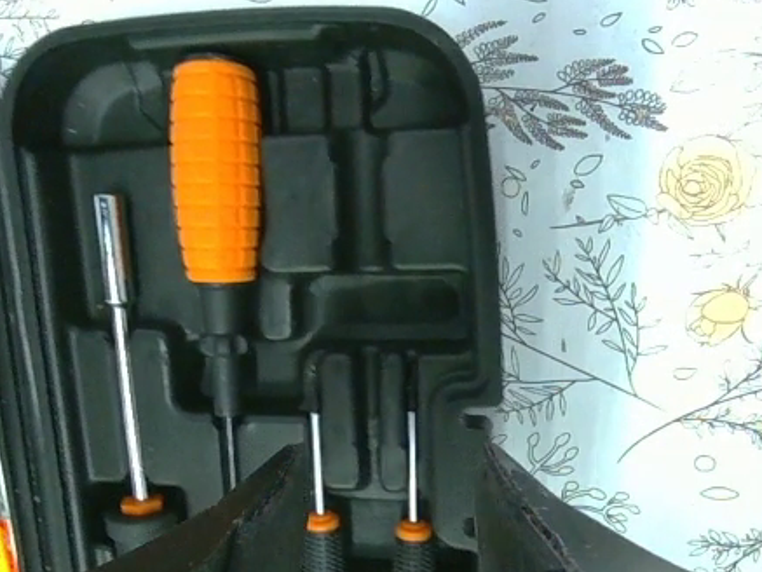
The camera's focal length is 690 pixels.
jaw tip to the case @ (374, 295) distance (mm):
63
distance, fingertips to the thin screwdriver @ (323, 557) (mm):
78
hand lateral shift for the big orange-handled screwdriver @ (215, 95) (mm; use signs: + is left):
+46
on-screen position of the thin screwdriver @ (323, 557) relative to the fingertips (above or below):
below
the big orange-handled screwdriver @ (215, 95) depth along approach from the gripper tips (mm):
88
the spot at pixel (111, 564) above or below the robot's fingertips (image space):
below
